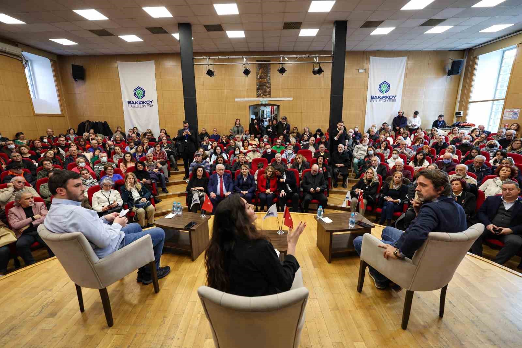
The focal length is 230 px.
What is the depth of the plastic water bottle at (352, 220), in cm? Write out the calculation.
Opposite edges: (353, 212), (352, 227)
Real size ≈ 21.0 cm
Apparent size = √((353 - 352)² + (227 - 212)²) = 15 px
Distance from the camera = focal length · real size / apparent size = 230 · 21.0 / 15 = 322.0 cm
